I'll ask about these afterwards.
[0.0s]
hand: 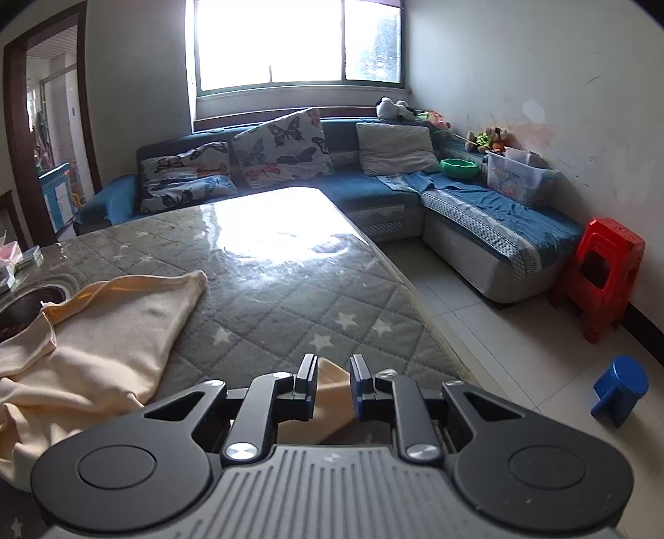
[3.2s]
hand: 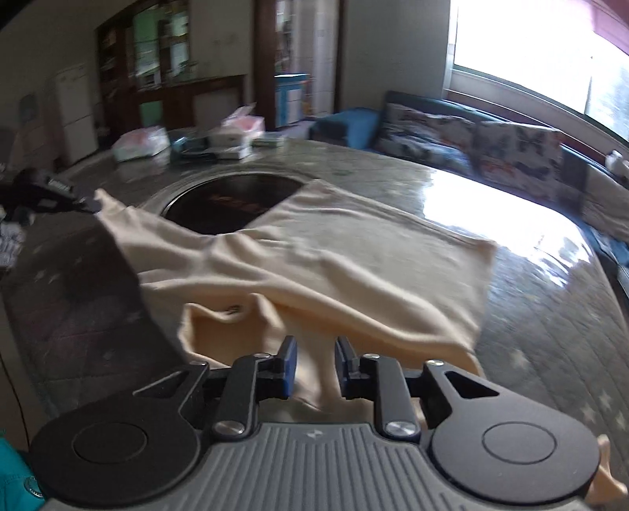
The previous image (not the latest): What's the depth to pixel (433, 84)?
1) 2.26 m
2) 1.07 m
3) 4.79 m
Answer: 1)
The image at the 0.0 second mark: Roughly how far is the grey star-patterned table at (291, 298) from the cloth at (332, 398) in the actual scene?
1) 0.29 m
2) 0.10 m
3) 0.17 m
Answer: 3)
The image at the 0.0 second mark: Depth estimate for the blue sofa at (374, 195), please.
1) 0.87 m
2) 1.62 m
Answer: 2)
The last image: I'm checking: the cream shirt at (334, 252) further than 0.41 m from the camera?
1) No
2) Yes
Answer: 1)
